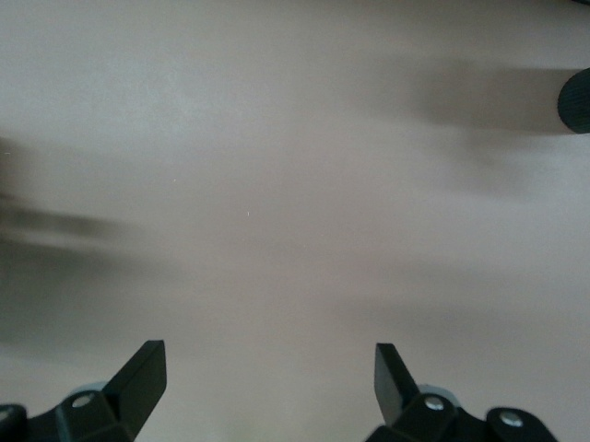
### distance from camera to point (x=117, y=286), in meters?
Roughly 0.612 m.

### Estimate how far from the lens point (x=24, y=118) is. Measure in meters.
I'd estimate 0.572 m.

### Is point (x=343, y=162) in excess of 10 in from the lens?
yes

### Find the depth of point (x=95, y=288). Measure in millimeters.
Roughly 614 mm.

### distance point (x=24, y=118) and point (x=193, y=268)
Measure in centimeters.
Around 36.4 cm, point to point.

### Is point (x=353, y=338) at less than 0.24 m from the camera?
no

